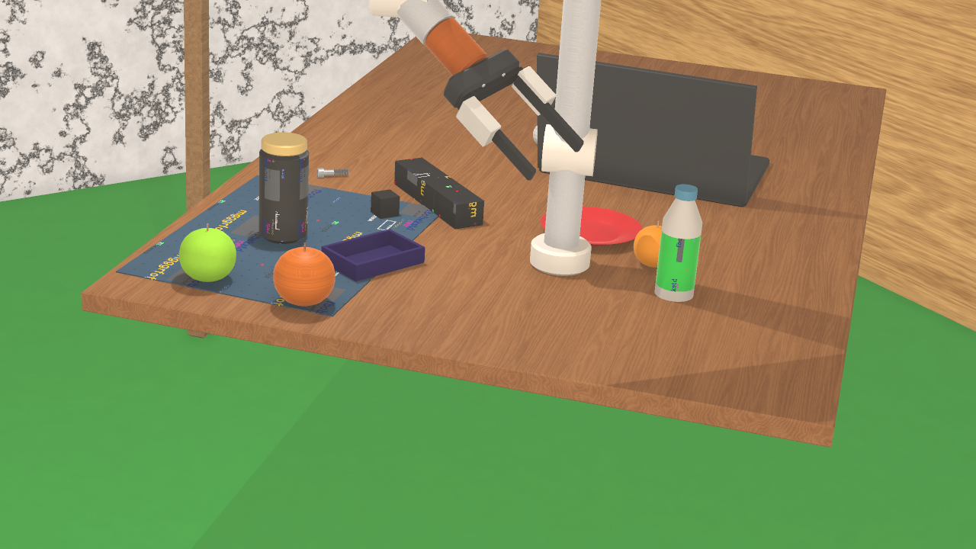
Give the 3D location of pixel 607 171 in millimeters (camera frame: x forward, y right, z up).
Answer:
(2574, 194, 166)

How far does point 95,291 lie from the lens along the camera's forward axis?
2082mm

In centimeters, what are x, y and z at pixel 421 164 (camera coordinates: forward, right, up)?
(249.9, -10.5, 17.4)

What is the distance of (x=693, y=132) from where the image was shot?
2.473 metres

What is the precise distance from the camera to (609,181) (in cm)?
258.4

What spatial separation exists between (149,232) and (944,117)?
227.4 centimetres

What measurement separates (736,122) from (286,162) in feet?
2.308

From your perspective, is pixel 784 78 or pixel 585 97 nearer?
pixel 585 97

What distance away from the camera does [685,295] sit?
2170mm

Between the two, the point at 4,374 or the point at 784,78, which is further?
the point at 4,374

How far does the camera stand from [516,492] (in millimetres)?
3432

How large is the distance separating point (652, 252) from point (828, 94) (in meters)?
1.061

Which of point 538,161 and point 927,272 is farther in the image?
point 927,272

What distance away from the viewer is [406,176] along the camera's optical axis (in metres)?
2.482

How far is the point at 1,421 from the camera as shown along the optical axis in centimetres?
357.5

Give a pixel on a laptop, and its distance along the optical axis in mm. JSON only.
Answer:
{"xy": [669, 131], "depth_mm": 2487}

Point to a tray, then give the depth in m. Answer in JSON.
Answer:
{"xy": [374, 255], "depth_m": 2.242}

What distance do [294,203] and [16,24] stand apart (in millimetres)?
2694

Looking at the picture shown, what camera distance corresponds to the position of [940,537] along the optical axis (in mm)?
3375
